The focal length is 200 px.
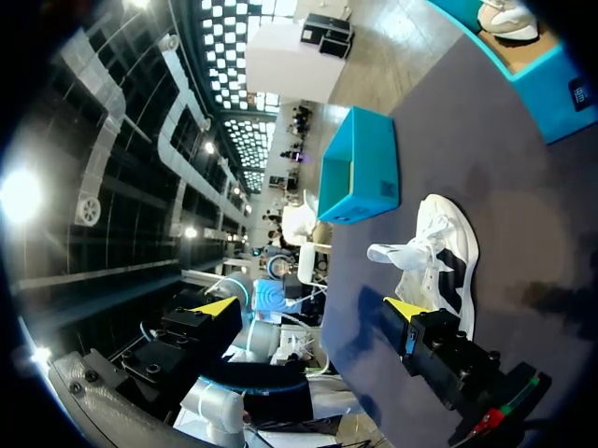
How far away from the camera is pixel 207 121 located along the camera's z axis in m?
6.030

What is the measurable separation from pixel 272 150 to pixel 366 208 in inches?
289.18

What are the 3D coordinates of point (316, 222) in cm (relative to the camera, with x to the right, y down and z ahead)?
(5.0, -8.4, 237.0)

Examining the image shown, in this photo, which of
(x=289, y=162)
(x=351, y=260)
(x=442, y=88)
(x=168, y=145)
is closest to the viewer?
(x=442, y=88)

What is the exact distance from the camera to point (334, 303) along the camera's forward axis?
883 mm

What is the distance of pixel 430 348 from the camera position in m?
0.054

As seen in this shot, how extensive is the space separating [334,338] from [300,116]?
7.293m

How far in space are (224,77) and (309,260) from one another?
6.576 meters

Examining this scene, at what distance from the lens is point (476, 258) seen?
22.8 centimetres

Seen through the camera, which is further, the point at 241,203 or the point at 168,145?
the point at 241,203

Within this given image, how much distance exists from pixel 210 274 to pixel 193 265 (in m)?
1.137

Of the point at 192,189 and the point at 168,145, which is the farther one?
the point at 192,189

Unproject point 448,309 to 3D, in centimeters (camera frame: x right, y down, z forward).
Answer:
(18.9, 11.1, 20.7)

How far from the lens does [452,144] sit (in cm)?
29.4

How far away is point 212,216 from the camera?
294.71 inches

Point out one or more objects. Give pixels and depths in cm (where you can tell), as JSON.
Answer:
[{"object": "dark table", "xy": [523, 205]}, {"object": "shoe", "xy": [440, 267], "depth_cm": 23.8}]

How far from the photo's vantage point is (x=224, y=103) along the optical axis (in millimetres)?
5763

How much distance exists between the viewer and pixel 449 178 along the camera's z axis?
30.9 cm
